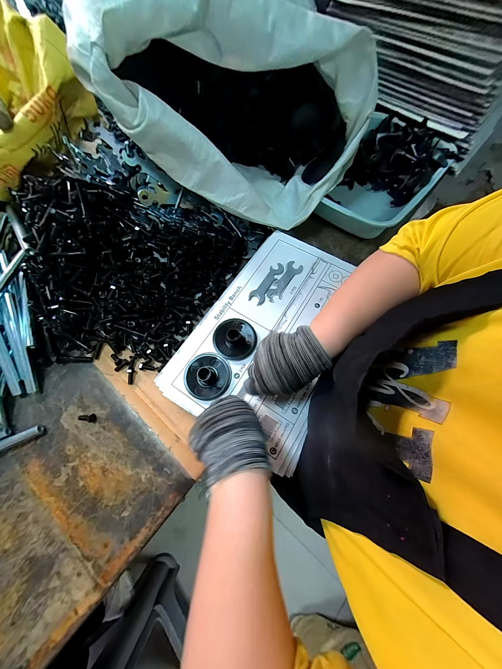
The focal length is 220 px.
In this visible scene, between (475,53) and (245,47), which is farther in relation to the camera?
(475,53)

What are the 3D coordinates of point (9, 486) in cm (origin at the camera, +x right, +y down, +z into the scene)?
(-36.5, 23.0, 33.4)

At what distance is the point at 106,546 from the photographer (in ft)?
0.994

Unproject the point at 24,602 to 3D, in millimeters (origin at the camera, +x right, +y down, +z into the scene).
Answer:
(-299, 355, 291)

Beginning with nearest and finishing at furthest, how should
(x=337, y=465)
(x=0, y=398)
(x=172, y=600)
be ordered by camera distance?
1. (x=337, y=465)
2. (x=0, y=398)
3. (x=172, y=600)

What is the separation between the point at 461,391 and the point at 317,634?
1.101 metres

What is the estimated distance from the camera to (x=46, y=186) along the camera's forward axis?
35.2cm

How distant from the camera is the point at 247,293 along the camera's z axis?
40.3 centimetres

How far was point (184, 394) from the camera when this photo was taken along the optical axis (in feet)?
1.128

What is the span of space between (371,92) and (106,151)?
0.470 m

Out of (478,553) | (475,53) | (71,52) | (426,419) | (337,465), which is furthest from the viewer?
(475,53)

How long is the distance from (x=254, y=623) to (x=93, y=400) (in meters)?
0.358

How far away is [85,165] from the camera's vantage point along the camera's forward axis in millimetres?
365

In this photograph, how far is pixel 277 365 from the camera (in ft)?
0.880

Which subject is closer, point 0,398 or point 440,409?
point 440,409

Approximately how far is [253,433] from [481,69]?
2.494 feet

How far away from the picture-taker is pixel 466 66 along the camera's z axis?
419 millimetres

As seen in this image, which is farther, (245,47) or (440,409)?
(245,47)

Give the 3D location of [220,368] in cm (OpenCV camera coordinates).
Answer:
(-5.0, 5.5, 35.5)

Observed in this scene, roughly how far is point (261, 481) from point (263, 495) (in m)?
0.011

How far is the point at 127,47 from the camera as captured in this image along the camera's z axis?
27.7 centimetres

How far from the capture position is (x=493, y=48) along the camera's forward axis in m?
0.386

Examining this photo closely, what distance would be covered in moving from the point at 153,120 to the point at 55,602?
0.663 meters
